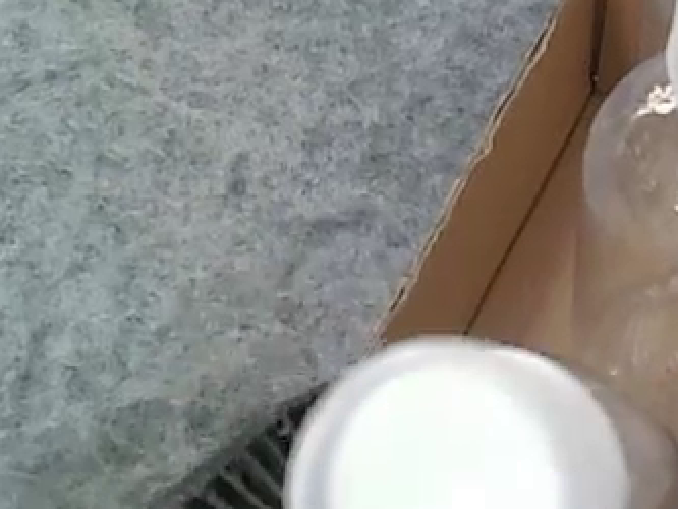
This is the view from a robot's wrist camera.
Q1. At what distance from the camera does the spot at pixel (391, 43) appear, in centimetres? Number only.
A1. 26.1

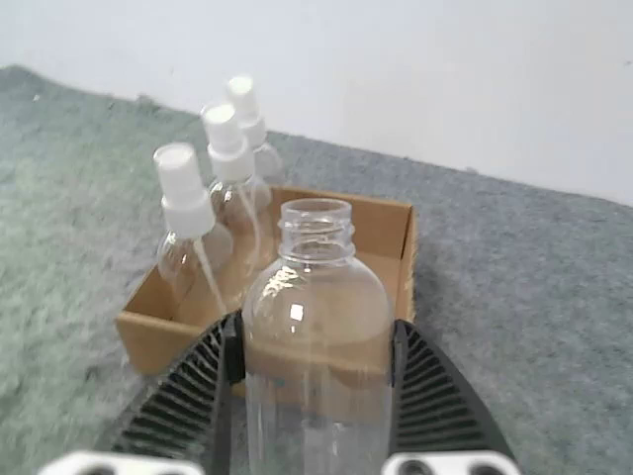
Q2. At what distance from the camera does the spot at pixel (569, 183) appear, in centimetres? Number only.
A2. 44.8

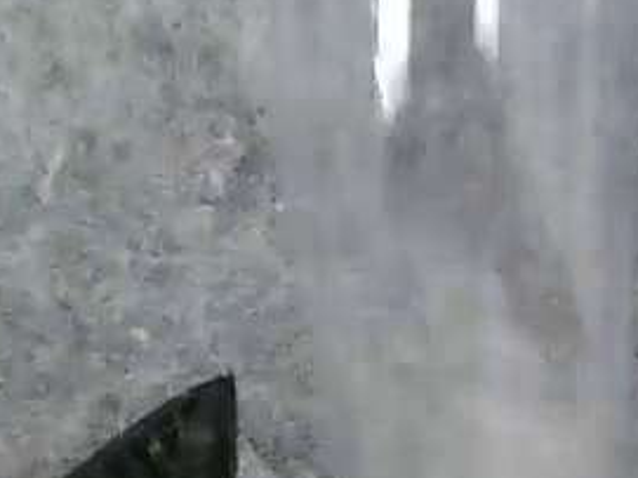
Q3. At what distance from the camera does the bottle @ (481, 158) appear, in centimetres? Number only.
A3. 15.8

